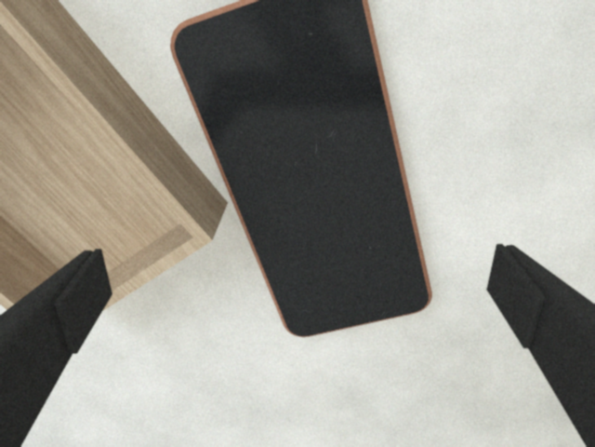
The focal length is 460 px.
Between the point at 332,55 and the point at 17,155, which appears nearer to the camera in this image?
the point at 332,55

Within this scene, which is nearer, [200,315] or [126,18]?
[126,18]

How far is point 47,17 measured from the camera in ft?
0.514

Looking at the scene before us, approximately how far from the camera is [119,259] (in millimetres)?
217

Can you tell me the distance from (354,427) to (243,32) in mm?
223

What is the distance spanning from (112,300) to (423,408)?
18.0 centimetres

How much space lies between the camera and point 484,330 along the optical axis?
23.2 centimetres

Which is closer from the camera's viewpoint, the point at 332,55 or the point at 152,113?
the point at 332,55

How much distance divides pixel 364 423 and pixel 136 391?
0.134m

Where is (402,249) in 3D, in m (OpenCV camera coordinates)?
(0.047, 0.011, 0.203)

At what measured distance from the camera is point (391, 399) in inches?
10.12

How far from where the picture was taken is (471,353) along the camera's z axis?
0.787 feet

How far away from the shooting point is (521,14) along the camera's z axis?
0.545 ft

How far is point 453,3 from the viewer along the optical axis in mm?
165

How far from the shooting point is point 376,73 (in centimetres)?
16.9

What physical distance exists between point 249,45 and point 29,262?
0.140 meters

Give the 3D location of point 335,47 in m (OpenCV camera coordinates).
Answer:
(0.014, -0.064, 0.166)
